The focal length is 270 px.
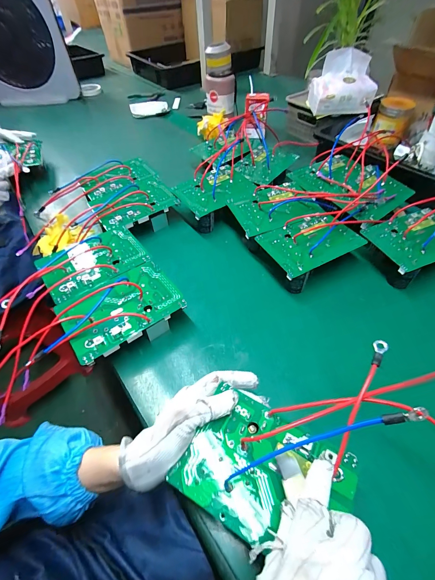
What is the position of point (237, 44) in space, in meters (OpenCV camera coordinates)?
(0.104, -1.262, 1.408)

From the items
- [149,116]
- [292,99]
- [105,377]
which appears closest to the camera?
[292,99]

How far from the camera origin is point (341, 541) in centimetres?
18.1

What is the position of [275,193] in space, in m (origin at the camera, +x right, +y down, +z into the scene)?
(0.116, -0.193, 0.547)

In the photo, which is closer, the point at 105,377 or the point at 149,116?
the point at 149,116

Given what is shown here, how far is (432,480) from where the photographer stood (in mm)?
302

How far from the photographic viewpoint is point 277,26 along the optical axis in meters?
1.115

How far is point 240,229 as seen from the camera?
647mm

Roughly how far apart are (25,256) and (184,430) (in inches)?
25.91

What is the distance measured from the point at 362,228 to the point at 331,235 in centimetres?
6.7

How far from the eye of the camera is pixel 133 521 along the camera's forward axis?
1.118 ft

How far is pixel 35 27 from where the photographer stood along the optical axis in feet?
3.900

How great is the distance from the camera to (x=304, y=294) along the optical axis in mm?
481

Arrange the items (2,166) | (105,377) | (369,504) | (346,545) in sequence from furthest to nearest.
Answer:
(105,377) → (2,166) → (369,504) → (346,545)

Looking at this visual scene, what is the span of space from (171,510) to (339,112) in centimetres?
91.4

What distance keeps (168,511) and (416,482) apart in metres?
0.291

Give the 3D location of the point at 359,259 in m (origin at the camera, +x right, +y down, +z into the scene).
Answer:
(0.272, -0.058, 0.524)

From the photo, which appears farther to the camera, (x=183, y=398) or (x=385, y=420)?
(x=183, y=398)

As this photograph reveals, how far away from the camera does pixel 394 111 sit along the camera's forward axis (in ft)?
2.406

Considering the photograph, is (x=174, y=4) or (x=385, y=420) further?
(x=174, y=4)

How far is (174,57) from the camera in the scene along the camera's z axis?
57.22 inches

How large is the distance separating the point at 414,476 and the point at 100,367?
3.887 feet

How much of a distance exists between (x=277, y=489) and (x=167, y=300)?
0.838 ft
